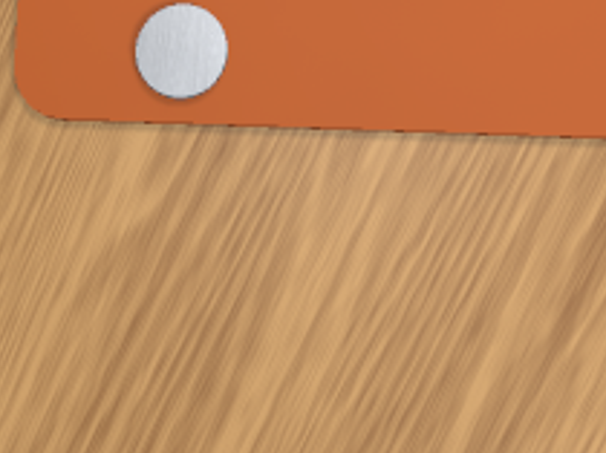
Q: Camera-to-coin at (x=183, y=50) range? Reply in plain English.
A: It's roughly 23.5 cm from the lens.
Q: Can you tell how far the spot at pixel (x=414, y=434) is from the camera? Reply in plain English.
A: 22.8 cm, roughly.
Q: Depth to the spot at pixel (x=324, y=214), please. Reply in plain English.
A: Depth: 23.4 cm.
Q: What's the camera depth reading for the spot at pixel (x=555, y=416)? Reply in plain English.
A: Depth: 22.8 cm.
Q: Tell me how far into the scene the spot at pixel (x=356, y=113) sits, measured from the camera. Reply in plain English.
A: Roughly 23.5 cm.
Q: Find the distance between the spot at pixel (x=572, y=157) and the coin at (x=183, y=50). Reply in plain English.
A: ~10.7 cm
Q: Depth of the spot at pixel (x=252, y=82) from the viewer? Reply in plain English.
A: It's about 23.6 cm away.
